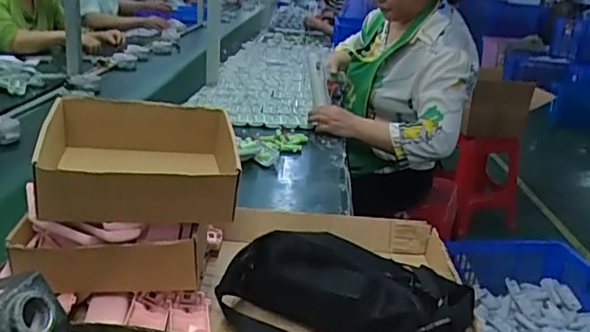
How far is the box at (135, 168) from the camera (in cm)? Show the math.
Edges: (32, 161), (240, 164)
True size ≈ 25.0 cm
Apparent size = sqrt((240 - 32)^2 + (164 - 161)^2) = 208 px
Focal length ≈ 550 px
Distance = focal length * true size / apparent size = 550 * 25.0 / 208 = 66.1 cm
